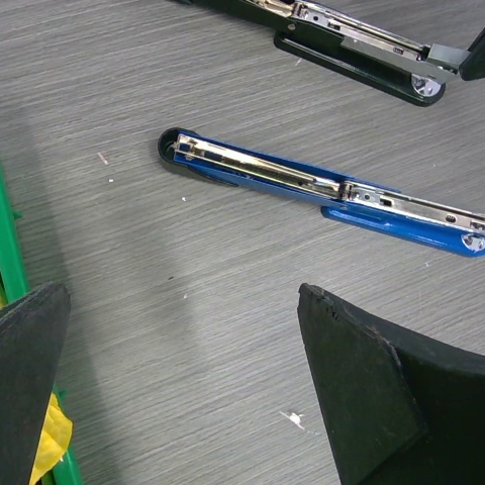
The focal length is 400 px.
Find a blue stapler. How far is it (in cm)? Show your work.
Position in the image: (348, 199)
Endpoints: (327, 218), (340, 174)
Apparent span = sqrt((340 - 327)**2 + (218 - 174)**2) = 46 px
Actual span ~ 3.6 cm
Distance = focal length * actual span / apparent span = 400 * 3.6 / 46 = 31.3 cm
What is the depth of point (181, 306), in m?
0.293
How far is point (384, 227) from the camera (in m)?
0.313
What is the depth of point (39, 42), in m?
0.294
